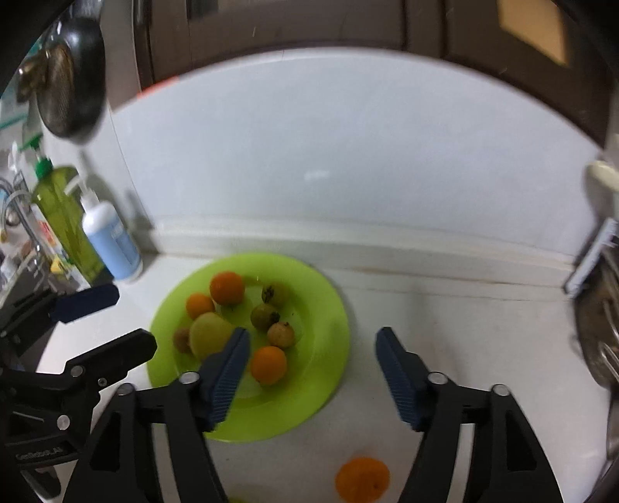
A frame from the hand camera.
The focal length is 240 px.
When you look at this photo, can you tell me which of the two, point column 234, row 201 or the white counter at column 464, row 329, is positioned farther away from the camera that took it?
Point column 234, row 201
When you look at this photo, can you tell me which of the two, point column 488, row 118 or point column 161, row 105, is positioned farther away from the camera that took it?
Point column 161, row 105
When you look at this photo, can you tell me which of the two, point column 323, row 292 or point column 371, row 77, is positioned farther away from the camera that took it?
Point column 323, row 292
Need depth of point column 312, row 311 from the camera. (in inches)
9.7in
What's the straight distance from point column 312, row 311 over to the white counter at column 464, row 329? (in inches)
7.0in
